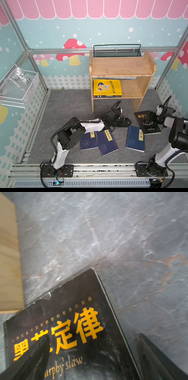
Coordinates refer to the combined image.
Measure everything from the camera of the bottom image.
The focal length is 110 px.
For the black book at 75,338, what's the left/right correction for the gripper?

For the black book at 75,338: 15 millimeters left.

